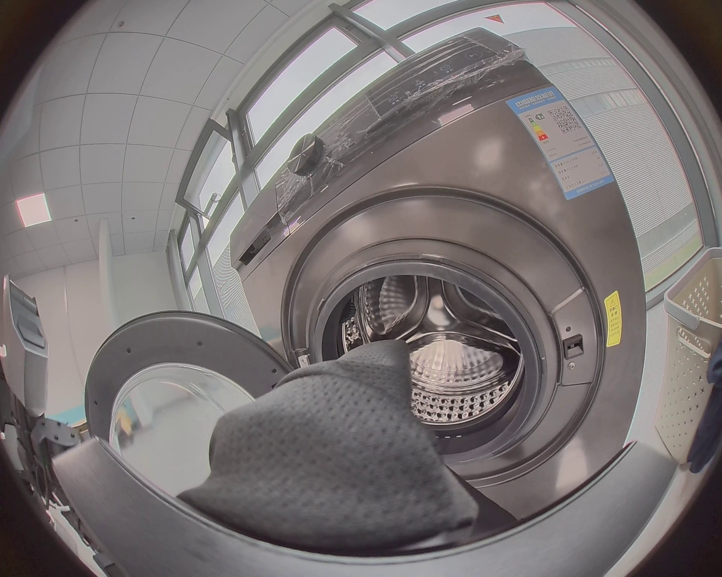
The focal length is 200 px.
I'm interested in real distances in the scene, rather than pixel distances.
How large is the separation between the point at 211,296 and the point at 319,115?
2388mm

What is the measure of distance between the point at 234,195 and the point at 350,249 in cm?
203.7

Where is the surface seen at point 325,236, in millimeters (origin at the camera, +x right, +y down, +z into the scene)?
(-48, -68, 252)

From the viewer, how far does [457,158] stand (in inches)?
5.98

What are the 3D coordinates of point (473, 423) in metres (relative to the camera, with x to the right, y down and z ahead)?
(0.182, 0.221, 0.250)

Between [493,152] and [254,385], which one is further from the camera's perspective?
[254,385]

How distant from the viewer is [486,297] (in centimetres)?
16.8

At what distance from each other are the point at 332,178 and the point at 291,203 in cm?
7.5

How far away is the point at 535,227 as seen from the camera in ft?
0.438

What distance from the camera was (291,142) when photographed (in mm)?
1206

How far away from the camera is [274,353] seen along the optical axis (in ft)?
1.024

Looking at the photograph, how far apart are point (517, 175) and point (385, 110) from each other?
151 mm

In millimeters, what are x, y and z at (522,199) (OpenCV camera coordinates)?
(141, -78, 133)

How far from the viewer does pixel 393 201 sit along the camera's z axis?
198mm

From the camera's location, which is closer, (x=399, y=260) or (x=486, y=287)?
(x=486, y=287)

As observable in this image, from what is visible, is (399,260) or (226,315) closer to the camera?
(399,260)

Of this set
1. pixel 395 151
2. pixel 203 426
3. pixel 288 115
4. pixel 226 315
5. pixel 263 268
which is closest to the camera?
pixel 395 151

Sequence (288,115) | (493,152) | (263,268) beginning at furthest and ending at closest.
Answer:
(288,115) > (263,268) > (493,152)

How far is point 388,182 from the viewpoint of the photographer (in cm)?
19.0

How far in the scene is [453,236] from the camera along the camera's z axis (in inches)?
7.05

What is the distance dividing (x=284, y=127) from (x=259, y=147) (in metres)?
0.310

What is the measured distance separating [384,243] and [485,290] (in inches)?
4.63

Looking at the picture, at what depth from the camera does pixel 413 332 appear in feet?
1.717
